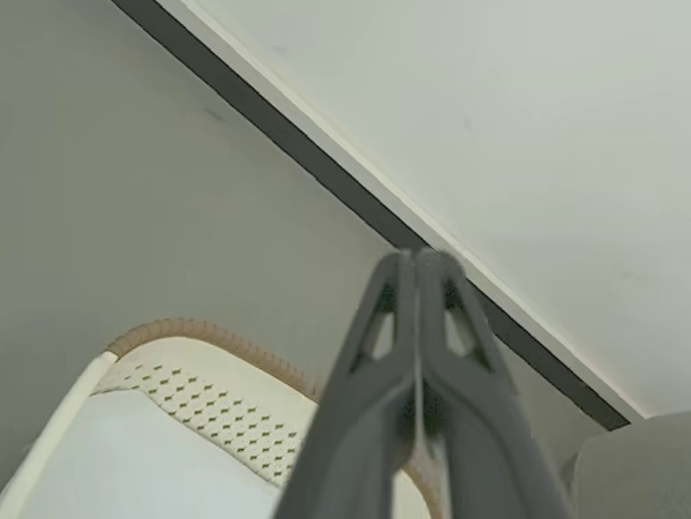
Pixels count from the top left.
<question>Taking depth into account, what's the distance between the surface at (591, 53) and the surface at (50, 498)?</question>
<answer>Around 0.596 meters, point to point.</answer>
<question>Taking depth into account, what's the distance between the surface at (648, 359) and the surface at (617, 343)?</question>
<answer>Around 0.053 meters, point to point.</answer>
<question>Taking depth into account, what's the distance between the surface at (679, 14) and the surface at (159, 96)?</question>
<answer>Around 0.540 meters, point to point.</answer>
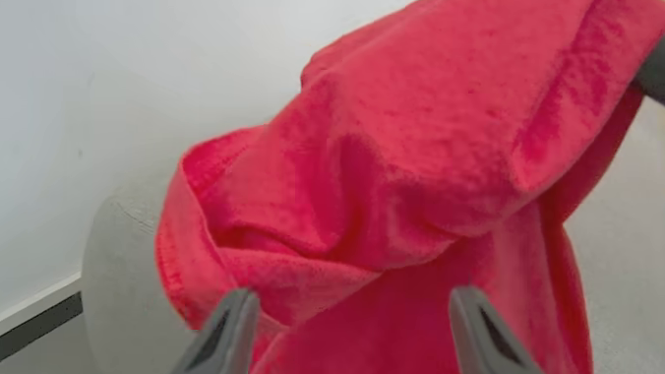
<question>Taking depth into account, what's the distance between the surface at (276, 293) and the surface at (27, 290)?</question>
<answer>Around 0.685 meters, point to point.</answer>
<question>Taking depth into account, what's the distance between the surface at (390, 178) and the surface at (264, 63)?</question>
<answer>Around 0.882 meters, point to point.</answer>
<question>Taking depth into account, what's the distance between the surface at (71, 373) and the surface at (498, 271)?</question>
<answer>Around 0.681 meters, point to point.</answer>
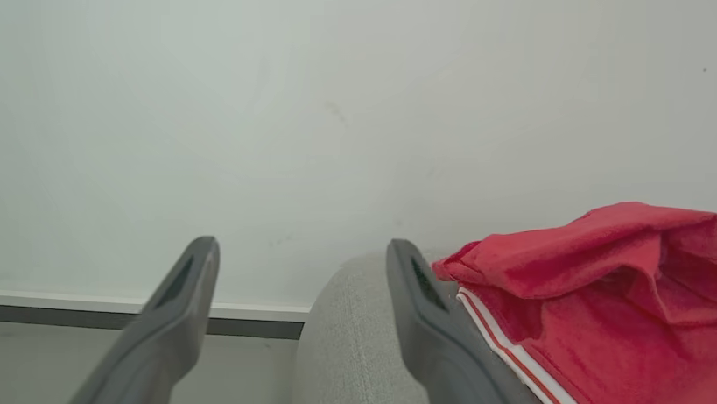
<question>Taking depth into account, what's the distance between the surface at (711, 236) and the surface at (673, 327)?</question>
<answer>Around 0.058 meters, point to point.</answer>
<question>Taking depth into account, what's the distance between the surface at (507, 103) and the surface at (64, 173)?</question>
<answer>Around 0.681 meters, point to point.</answer>
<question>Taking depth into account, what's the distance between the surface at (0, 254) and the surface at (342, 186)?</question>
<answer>Around 0.598 meters, point to point.</answer>
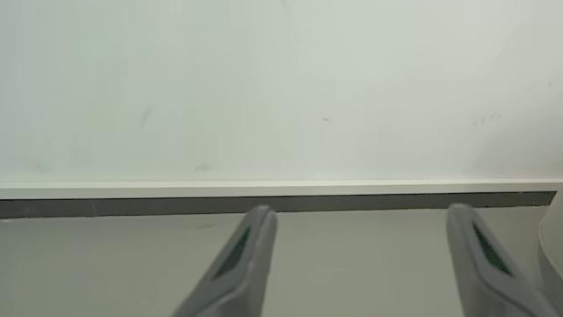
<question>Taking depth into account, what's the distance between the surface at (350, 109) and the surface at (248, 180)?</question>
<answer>Around 0.221 meters, point to point.</answer>
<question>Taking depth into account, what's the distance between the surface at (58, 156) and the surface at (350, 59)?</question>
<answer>Around 0.485 meters, point to point.</answer>
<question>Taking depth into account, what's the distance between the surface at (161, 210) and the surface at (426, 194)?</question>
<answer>Around 0.500 meters, point to point.</answer>
